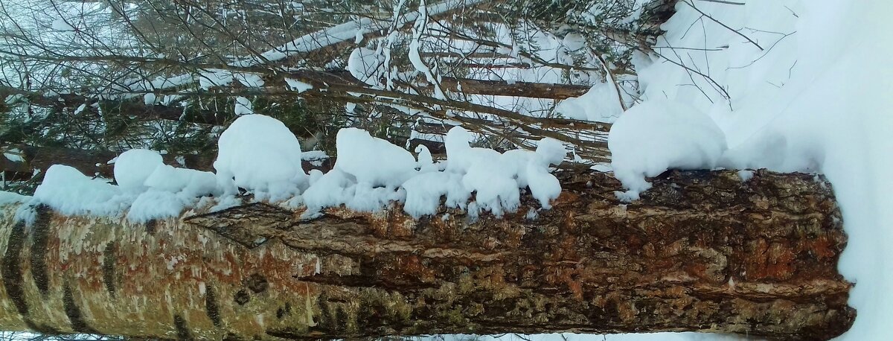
Actual length of the crack in bark at [40, 248], please. In meters, please. Roughly is fine.
Roughly 0.2 m

What is the distance between the camera and the crack in bark at [40, 248]? In meters, please. Roughly is fine.
Roughly 1.3 m

